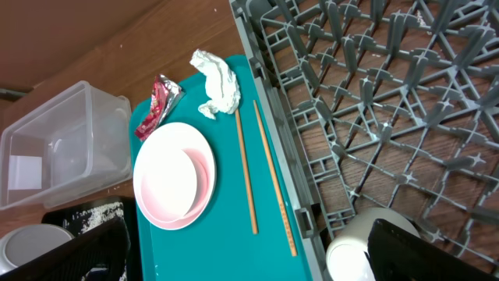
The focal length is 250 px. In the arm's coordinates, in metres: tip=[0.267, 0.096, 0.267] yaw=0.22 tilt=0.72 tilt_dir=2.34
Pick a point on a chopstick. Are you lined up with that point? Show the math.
Chopstick: pixel (281, 209)
Spot straight below the gripper: (333, 197)
Gap right in the image ≈ -0.073 m
Gap up in the image ≈ -0.019 m
Image right, in the arm's axes = (cos(yaw), sin(yaw)) = (cos(0.22), sin(0.22)) = (0.976, 0.218)
Image up, in the arm's axes = (-sin(yaw), cos(yaw)) = (-0.218, 0.976)
Move = gap right × image right + gap up × image up = -0.073 × (0.976, 0.218) + (-0.019) × (-0.218, 0.976) = (-0.067, -0.034) m
New position = tip + move = (0.267, 0.096) + (-0.067, -0.034) = (0.200, 0.062) m
Length of the move = √((-0.067)² + (-0.034)²) = 0.075 m
Lined up (within 0.02 m)? 0.075 ≥ 0.02, so no
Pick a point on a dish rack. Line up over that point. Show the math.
Dish rack: pixel (375, 69)
Spot straight below the gripper: (333, 197)
Gap right in the image ≈ 0.061 m
Gap up in the image ≈ 0.158 m
Image right, in the arm's axes = (cos(yaw), sin(yaw)) = (cos(0.22), sin(0.22)) = (0.976, 0.218)
Image up, in the arm's axes = (-sin(yaw), cos(yaw)) = (-0.218, 0.976)
Move = gap right × image right + gap up × image up = 0.061 × (0.976, 0.218) + 0.158 × (-0.218, 0.976) = (0.025, 0.168) m
New position = tip + move = (0.267, 0.096) + (0.025, 0.168) = (0.292, 0.264) m
Length of the move = √(0.025² + 0.168²) = 0.170 m
Already lined up (within 0.02 m)? 0.170 ≥ 0.02, so no
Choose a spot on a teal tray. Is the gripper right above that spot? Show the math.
Teal tray: pixel (212, 250)
Spot straight below the gripper: (333, 197)
Gap right in the image ≈ -0.192 m
Gap up in the image ≈ -0.090 m
Image right, in the arm's axes = (cos(yaw), sin(yaw)) = (cos(0.22), sin(0.22)) = (0.976, 0.218)
Image up, in the arm's axes = (-sin(yaw), cos(yaw)) = (-0.218, 0.976)
Move = gap right × image right + gap up × image up = -0.192 × (0.976, 0.218) + (-0.090) × (-0.218, 0.976) = (-0.168, -0.130) m
New position = tip + move = (0.267, 0.096) + (-0.168, -0.130) = (0.099, -0.034) m
Length of the move = √((-0.168)² + (-0.130)²) = 0.212 m
Lined up (within 0.02 m)? 0.212 ≥ 0.02, so no
